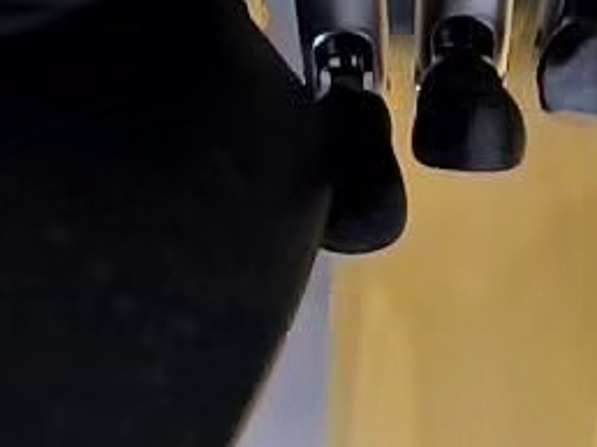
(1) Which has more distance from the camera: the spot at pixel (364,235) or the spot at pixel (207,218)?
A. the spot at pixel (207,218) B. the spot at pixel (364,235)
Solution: B. the spot at pixel (364,235)
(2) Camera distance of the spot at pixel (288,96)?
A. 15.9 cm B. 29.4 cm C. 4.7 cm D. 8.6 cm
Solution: D. 8.6 cm
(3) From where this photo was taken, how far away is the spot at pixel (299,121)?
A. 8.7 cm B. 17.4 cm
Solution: A. 8.7 cm
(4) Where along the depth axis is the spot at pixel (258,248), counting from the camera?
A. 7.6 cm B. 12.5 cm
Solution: A. 7.6 cm
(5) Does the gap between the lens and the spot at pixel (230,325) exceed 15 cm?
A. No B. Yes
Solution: A. No
